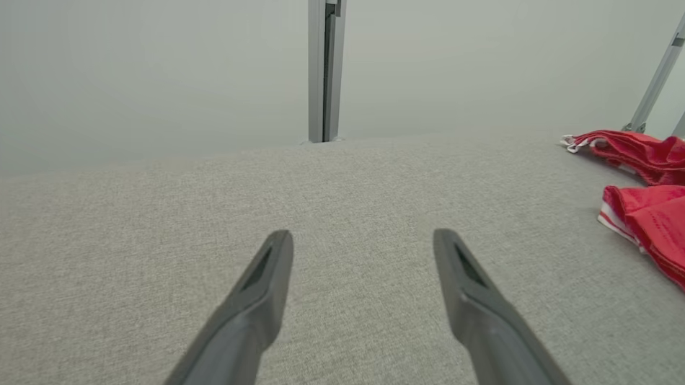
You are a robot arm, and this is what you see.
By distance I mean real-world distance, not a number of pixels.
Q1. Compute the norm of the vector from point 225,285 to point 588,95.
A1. Roughly 106.1 cm.

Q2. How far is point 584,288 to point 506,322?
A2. Roughly 20.7 cm.

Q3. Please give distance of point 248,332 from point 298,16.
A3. Roughly 59.7 cm.

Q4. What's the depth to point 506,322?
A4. Roughly 6.8 cm.

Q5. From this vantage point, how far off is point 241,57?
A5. Roughly 58.3 cm.

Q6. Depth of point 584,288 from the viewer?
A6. Roughly 22.6 cm.

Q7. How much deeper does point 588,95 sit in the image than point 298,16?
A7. Roughly 33.1 cm.

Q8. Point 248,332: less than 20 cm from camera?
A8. Yes.

